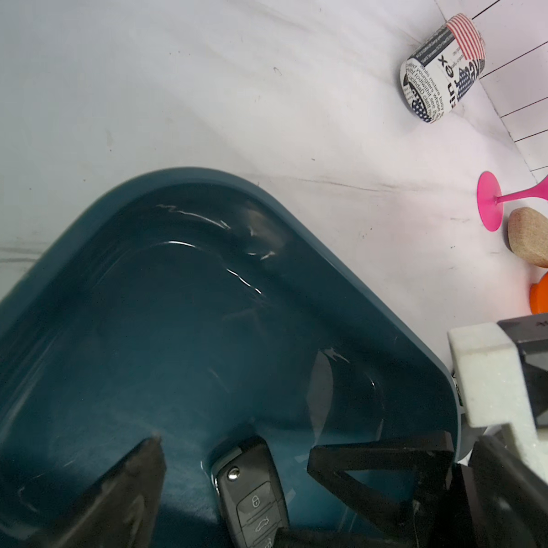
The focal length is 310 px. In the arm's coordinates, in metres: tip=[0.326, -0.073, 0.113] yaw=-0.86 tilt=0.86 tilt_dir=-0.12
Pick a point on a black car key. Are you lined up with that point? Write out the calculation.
Black car key: at (246, 480)
Spot straight below the gripper: (200, 384)
Offset right in the picture ≈ 0.019 m
Offset up in the picture ≈ -0.047 m
Picture right, in the arm's axes = (cos(yaw), sin(yaw)) = (cos(-0.86), sin(-0.86)) = (0.652, -0.758)
Picture up, in the arm's axes = (-sin(yaw), cos(yaw)) = (0.758, 0.652)
Move = offset right × picture right + offset up × picture up = 0.019 × (0.652, -0.758) + (-0.047) × (0.758, 0.652) = (-0.023, -0.045) m
Target = tip + move = (0.326, -0.073) + (-0.023, -0.045) = (0.303, -0.118) m
Distance to move = √((-0.023)² + (-0.045)²) = 0.051 m
Lined up (within 0.02 m)? 0.051 ≥ 0.02, so no
